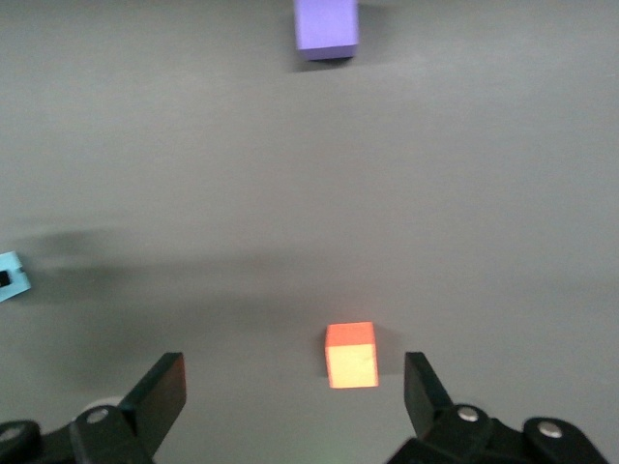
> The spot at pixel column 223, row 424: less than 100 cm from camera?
yes
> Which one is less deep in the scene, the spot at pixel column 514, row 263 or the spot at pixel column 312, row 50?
the spot at pixel column 312, row 50
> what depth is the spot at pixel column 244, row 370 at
about 57.0 cm
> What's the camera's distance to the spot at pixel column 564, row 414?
about 54.0 cm
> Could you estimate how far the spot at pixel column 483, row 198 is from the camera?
about 47.7 cm
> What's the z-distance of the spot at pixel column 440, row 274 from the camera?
about 50.6 cm
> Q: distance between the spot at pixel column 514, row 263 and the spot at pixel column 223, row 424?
about 50.1 cm
